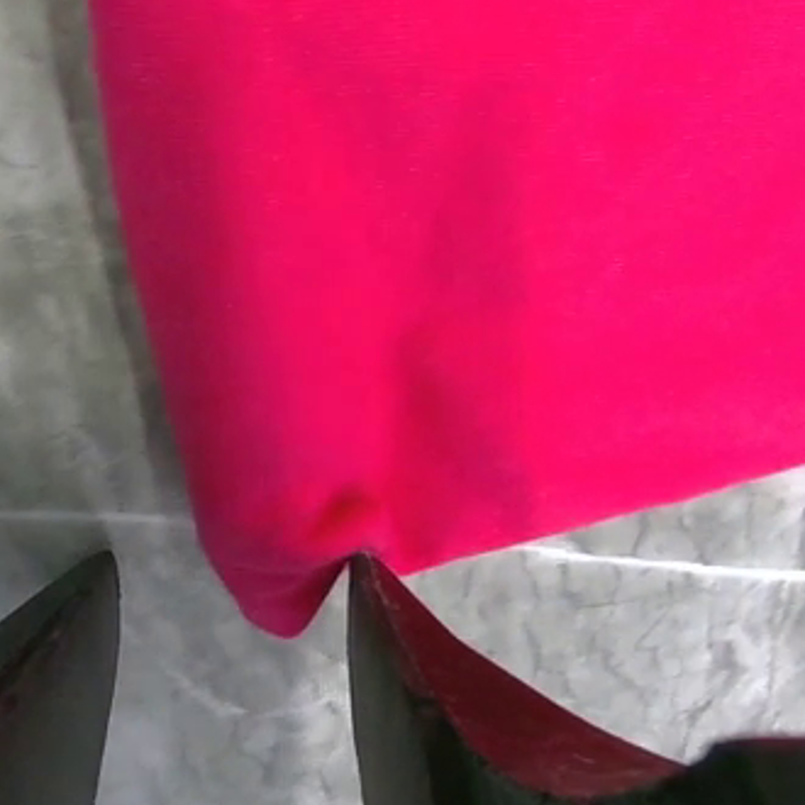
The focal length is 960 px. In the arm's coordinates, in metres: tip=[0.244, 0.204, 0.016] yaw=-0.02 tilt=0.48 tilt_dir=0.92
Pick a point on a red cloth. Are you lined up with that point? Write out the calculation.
Red cloth: at (554, 206)
Going straight down, the gripper lands at: (224, 567)
Error right in the image ≈ 0.049 m
Error up in the image ≈ 0.055 m
Image right, in the arm's axes = (cos(yaw), sin(yaw)) = (cos(-0.02), sin(-0.02)) = (1.000, -0.020)
Image up, in the arm's axes = (-sin(yaw), cos(yaw)) = (0.020, 1.000)
Move = error right × image right + error up × image up = 0.049 × (1.000, -0.020) + 0.055 × (0.020, 1.000) = (0.050, 0.054) m
New position = tip + move = (0.244, 0.204) + (0.050, 0.054) = (0.294, 0.258) m
Distance to move = √(0.050² + 0.054²) = 0.074 m
Lined up (within 0.02 m)? 0.074 ≥ 0.02, so no
